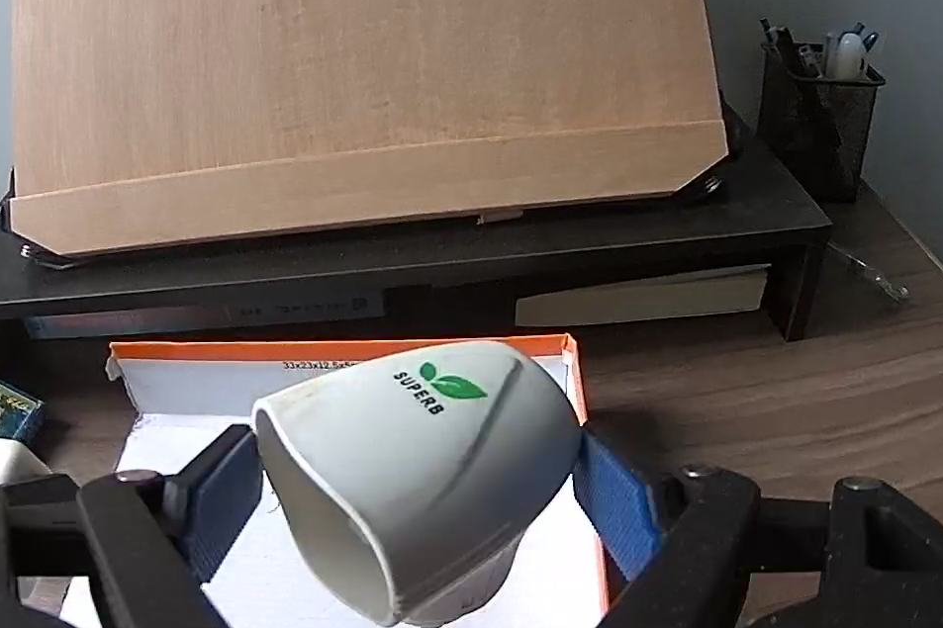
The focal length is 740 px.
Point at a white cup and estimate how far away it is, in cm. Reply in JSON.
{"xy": [411, 473], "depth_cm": 10.9}
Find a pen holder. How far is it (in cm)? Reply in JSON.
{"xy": [812, 124], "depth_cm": 45.0}
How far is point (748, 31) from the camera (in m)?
0.495
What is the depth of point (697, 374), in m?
0.362
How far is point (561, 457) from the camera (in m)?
0.124
